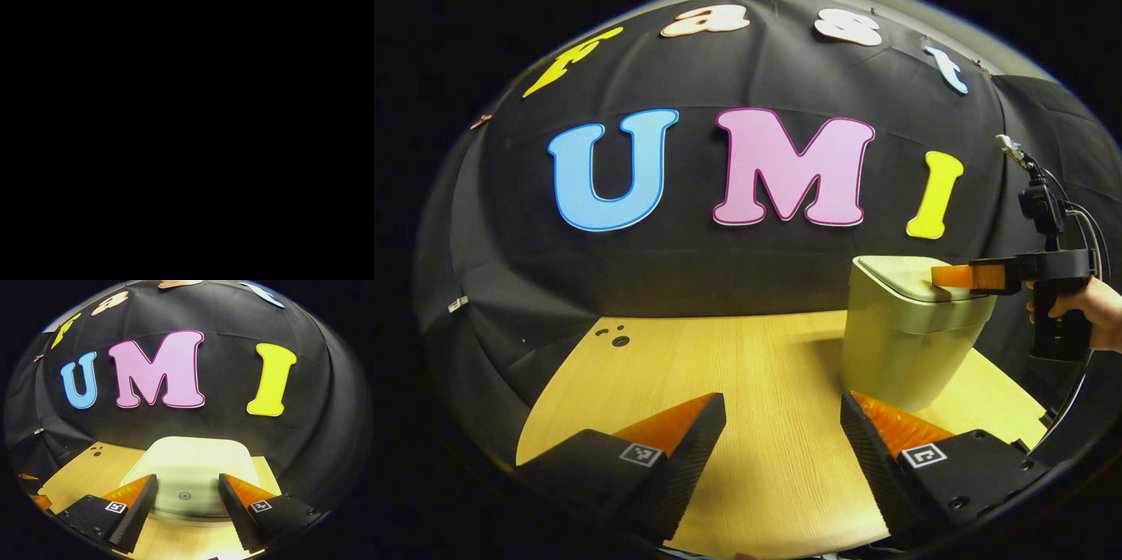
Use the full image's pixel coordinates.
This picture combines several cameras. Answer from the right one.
In this image, the depth of the spot at 883,199 is roughly 52.0 cm.
Of the spot at 615,367 and the pale green desktop bin at 905,342, the one farther from the camera is the spot at 615,367.
The camera sees the wooden table at 749,366 at a depth of 51.4 cm.
A straight line from the wooden table at 749,366 to the spot at 805,139 would be 57.3 cm long.
The Euclidean distance from the pale green desktop bin at 905,342 to the spot at 603,385 measures 57.1 cm.
Measured from the camera, the spot at 805,139 is 44.9 cm away.
The spot at 676,352 is at a depth of 56.1 cm.
